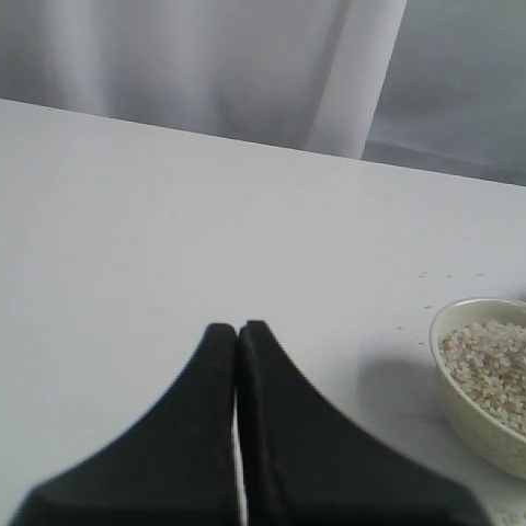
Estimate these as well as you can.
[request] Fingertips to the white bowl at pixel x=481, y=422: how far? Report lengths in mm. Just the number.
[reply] 215
